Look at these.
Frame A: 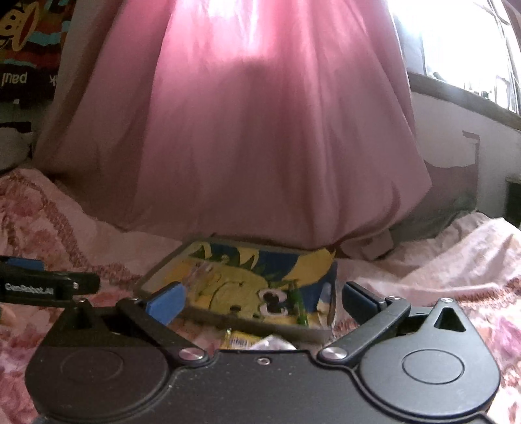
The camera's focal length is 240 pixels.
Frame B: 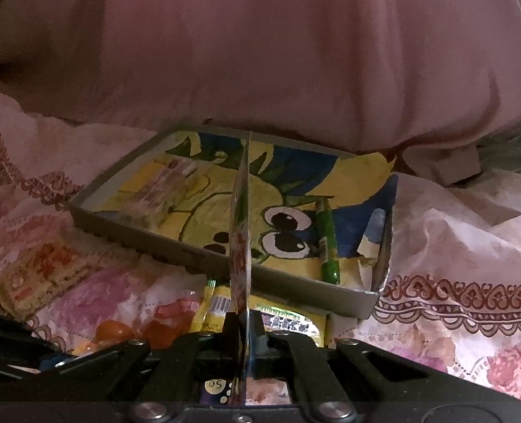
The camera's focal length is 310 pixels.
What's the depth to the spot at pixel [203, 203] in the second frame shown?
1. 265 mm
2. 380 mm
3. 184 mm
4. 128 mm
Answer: 2
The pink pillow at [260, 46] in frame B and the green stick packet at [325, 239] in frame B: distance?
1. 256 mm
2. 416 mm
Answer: 2
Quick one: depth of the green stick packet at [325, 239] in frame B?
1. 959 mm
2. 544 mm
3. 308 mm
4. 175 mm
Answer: 3
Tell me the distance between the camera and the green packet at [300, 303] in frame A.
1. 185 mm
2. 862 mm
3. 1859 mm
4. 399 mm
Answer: 4
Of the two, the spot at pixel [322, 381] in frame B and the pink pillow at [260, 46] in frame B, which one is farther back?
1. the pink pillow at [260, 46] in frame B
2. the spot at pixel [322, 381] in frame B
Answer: 1
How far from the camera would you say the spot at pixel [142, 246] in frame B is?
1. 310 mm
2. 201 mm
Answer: 1
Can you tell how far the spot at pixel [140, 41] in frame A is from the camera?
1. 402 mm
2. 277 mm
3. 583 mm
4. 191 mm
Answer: 3
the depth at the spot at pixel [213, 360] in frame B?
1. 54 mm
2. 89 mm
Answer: 2
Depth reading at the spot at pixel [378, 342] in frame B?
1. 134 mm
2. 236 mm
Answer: 2
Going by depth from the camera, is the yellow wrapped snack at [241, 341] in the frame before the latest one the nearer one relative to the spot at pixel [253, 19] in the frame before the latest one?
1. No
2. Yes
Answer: 2
